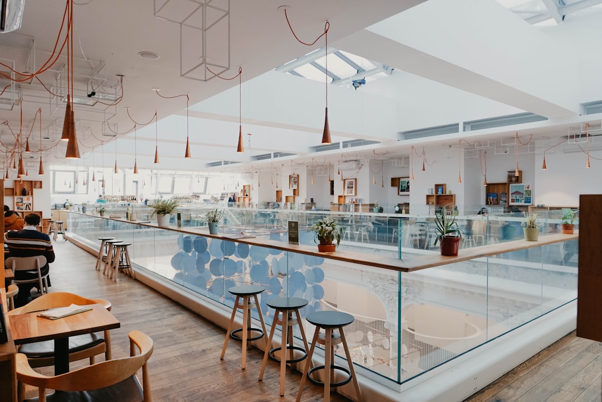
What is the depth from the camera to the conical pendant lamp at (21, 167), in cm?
643.8
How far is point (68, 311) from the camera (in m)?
2.547
